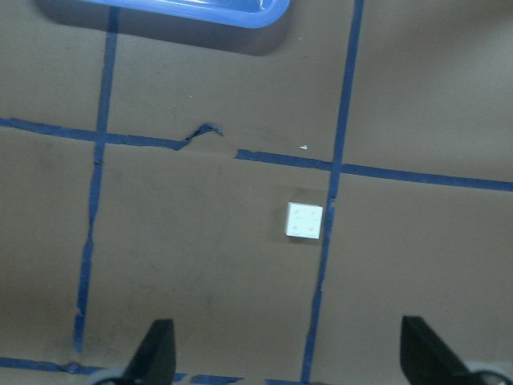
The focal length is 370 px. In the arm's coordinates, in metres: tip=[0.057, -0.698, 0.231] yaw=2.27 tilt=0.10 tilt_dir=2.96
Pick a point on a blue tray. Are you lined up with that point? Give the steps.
Blue tray: at (248, 14)
Spot straight below the gripper: (254, 243)
Offset right in the picture ≈ -0.002 m
Offset up in the picture ≈ 0.218 m
Picture right, in the arm's axes = (cos(yaw), sin(yaw)) = (cos(2.27), sin(2.27)) = (-0.644, 0.765)
Picture up, in the arm's axes = (-sin(yaw), cos(yaw)) = (-0.765, -0.644)
Move = offset right * picture right + offset up * picture up = -0.002 * (-0.644, 0.765) + 0.218 * (-0.765, -0.644) = (-0.165, -0.142) m
New position = tip + move = (0.057, -0.698) + (-0.165, -0.142) = (-0.108, -0.840) m
Length of the move = sqrt((-0.165)^2 + (-0.142)^2) = 0.218 m
Lined up (within 0.02 m)? 0.218 >= 0.02, so no
